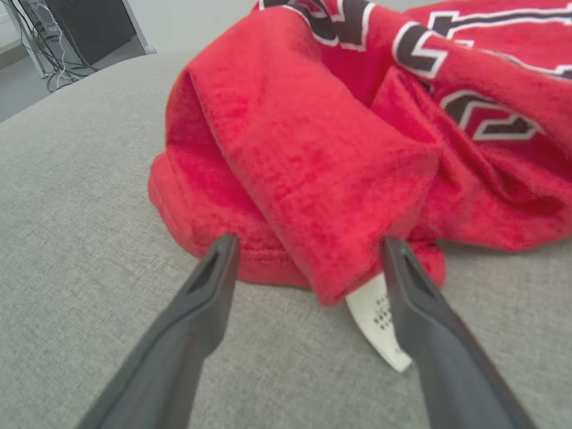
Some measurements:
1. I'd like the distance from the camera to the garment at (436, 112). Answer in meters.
0.120 m
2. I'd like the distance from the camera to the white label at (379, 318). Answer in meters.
0.120 m
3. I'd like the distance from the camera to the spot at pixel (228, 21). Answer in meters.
0.792 m
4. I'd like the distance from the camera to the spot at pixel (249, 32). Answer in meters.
0.148 m
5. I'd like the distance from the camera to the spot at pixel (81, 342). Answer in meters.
0.162 m
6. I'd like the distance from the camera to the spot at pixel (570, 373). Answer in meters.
0.099 m
